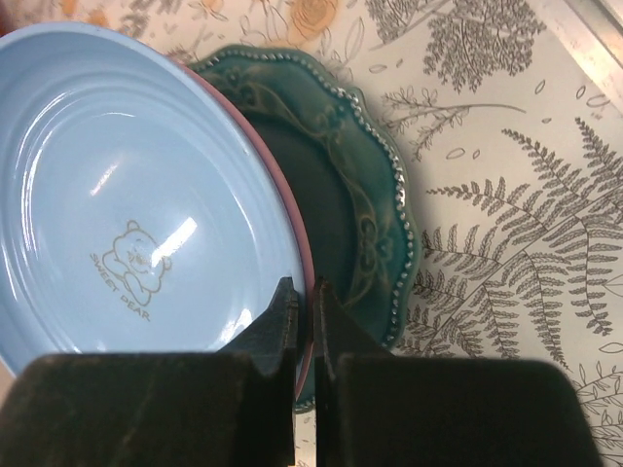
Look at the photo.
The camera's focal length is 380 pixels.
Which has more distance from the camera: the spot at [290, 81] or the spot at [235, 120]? spot at [290, 81]
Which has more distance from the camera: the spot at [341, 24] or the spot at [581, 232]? spot at [341, 24]
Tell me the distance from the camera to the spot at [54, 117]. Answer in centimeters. 17.4
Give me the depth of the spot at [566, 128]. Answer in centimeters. 16.2
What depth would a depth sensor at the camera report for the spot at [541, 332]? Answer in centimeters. 17.5
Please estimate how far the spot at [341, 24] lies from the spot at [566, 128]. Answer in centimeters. 12.0
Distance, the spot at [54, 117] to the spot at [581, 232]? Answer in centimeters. 24.1
